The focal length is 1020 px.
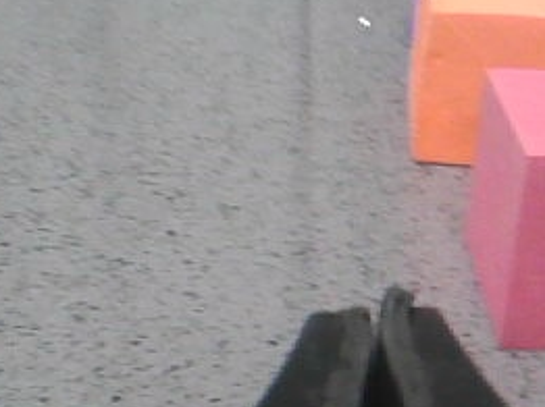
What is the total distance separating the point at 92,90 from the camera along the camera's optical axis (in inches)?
16.98

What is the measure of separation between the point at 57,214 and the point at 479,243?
0.448 ft

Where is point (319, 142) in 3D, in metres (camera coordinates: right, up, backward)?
(0.018, 0.024, -0.392)

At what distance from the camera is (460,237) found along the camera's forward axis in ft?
1.084

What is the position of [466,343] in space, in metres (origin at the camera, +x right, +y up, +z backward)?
(0.054, -0.039, -0.282)

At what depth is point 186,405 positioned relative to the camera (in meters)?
0.260

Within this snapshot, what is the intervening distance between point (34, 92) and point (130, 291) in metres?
0.154

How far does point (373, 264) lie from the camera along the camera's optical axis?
12.45 inches

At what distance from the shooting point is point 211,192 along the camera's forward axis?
0.356 meters

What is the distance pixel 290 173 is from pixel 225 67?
0.106 m

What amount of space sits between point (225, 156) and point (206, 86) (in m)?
0.068

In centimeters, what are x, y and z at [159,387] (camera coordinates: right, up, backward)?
(-2.8, -4.6, -26.6)

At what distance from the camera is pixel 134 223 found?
337mm

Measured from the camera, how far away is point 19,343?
28.2cm

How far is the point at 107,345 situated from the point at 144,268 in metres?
0.037

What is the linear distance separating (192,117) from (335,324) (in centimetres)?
30.2

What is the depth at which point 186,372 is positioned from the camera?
0.888 ft

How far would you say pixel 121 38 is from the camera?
48.6 centimetres
